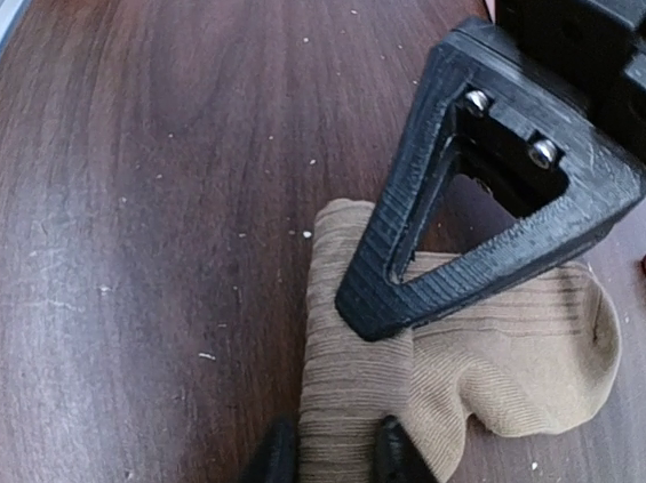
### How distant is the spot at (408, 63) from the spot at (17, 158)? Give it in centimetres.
18.3 centimeters

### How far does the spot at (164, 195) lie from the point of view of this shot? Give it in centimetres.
11.3 centimeters

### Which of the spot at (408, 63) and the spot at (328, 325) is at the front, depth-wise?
the spot at (328, 325)

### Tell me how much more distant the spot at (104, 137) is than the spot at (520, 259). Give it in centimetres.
3.3 centimeters

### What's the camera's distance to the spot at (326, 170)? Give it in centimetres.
13.9 centimeters

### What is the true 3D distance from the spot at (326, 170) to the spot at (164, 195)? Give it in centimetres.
5.8 centimeters

